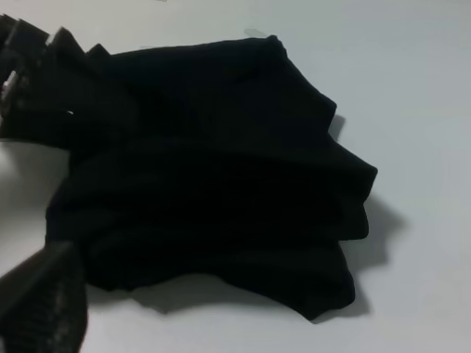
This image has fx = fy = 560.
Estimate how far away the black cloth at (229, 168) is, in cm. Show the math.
Real span ≈ 17.9 cm
Opposite edges: (100, 150), (369, 189)
Apparent span = √((369 - 100)² + (189 - 150)²) = 272 px
Distance = focal length × real span / apparent span = 560 × 17.9 / 272 = 36.9 cm
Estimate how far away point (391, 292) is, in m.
0.379
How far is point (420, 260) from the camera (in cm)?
39.9
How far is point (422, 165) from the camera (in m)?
0.465
